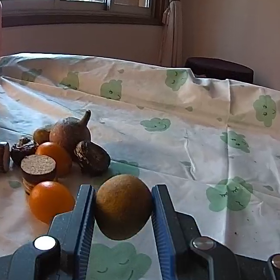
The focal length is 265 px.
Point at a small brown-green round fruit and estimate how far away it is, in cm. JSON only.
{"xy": [123, 208], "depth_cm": 10.2}
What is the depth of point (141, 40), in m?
2.199
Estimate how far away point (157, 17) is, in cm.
231.6
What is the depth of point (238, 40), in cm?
224.7
